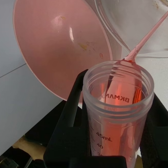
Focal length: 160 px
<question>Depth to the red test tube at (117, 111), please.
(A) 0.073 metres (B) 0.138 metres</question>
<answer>(A) 0.073 metres</answer>
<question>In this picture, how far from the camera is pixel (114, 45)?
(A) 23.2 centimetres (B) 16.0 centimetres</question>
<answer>(B) 16.0 centimetres</answer>
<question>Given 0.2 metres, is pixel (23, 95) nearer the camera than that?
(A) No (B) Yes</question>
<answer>(A) No</answer>
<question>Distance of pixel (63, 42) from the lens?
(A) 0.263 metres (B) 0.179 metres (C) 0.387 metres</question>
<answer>(A) 0.263 metres</answer>
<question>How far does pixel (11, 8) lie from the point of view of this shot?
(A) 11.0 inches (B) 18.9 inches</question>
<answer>(A) 11.0 inches</answer>
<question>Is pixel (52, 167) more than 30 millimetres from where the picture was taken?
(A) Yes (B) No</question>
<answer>(A) Yes</answer>
